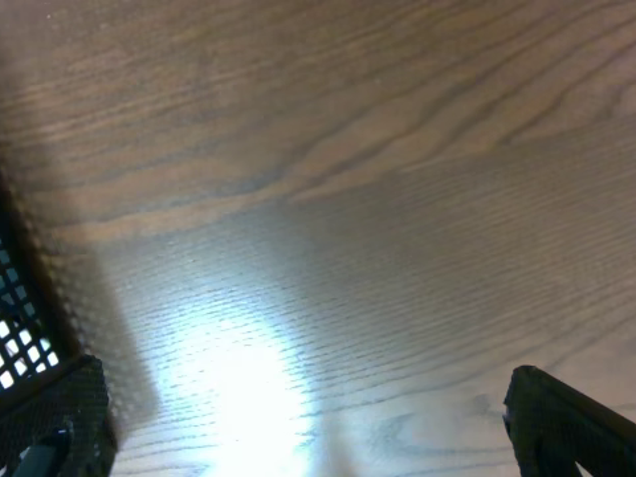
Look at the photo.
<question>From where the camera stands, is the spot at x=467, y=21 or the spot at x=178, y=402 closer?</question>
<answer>The spot at x=467, y=21.</answer>
